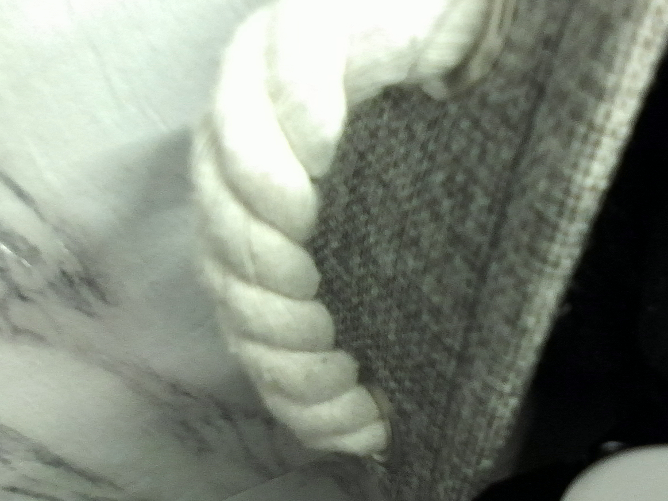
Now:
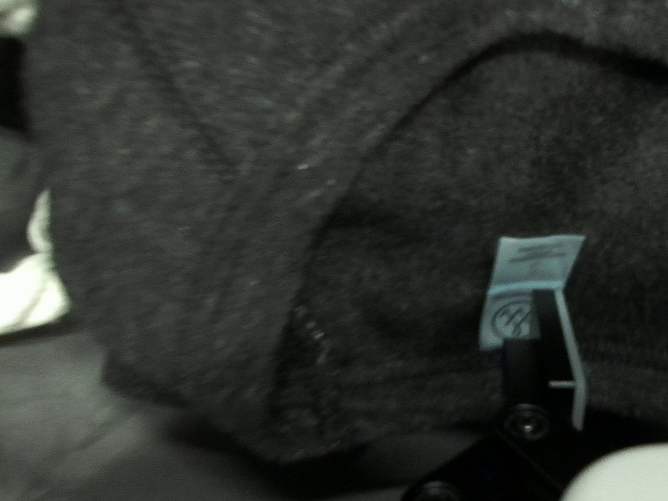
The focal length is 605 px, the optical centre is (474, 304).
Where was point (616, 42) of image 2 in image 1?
out of view
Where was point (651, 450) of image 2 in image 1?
on the gripper
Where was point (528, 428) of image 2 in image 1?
on the gripper
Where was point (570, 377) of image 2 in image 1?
on the gripper
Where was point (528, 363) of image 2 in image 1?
on the gripper
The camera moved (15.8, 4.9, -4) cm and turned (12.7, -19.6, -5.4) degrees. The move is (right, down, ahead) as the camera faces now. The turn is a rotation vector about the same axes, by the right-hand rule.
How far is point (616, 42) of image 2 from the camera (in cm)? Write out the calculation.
In image 1: out of view, so can't triangulate
Estimated depth ≈ 14.3 cm
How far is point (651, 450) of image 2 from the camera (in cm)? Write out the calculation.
In image 1: it moves with the camera, so can't triangulate
Estimated depth ≈ 8.0 cm
